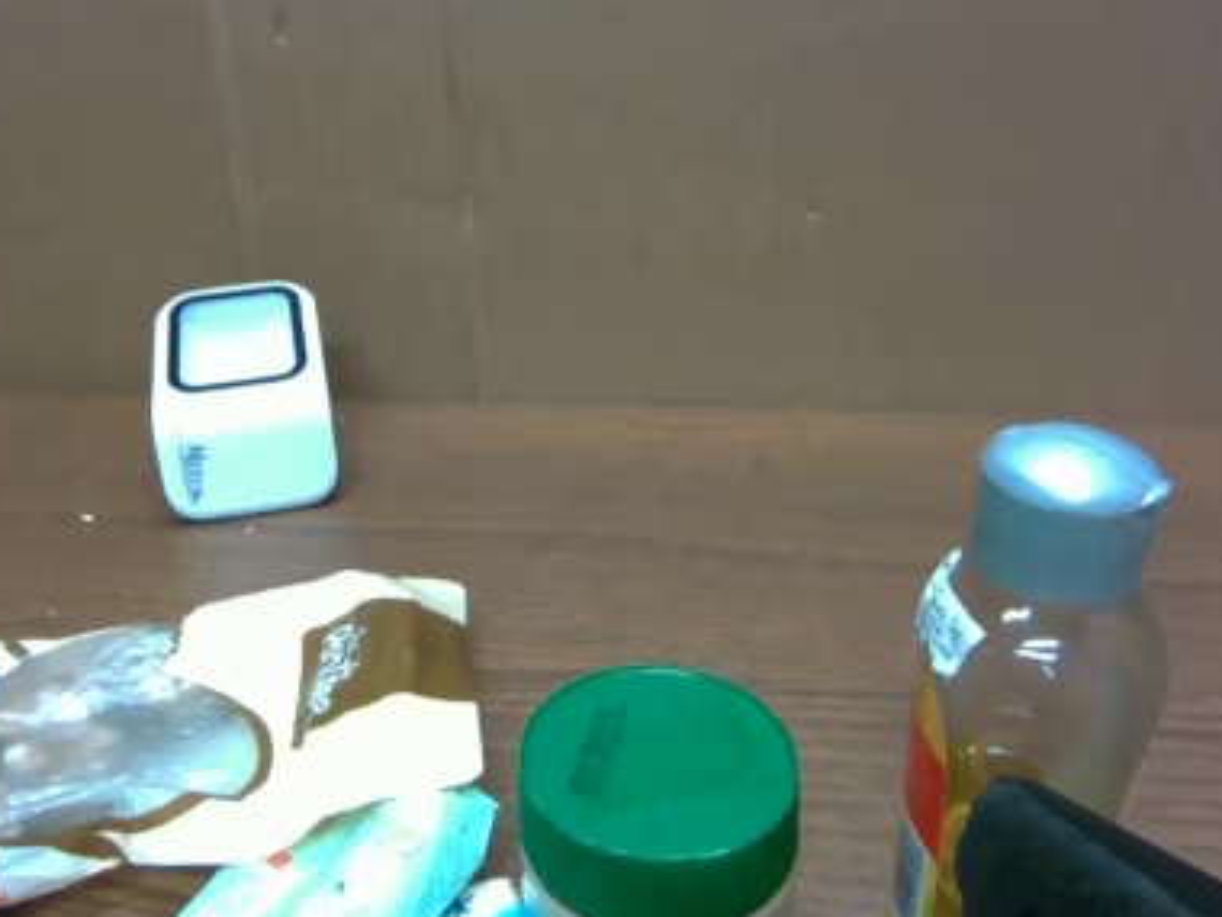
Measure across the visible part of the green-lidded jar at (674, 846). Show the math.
Actual size ≈ 6.0 cm
Edge pixels: (525, 846), (795, 846)
Size in pixels = 795 − 525 = 270 px
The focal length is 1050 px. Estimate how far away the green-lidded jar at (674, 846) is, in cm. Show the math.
Depth = focal length × actual size / size in pixels = 1050 × 6.0 / 270 = 23.3 cm
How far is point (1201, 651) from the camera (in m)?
0.389
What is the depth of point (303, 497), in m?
0.546
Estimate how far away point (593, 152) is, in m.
0.583
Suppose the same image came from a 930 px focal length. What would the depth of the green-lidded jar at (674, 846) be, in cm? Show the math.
Depth = focal length × actual size / size in pixels = 930 × 6.0 / 270 = 20.7 cm
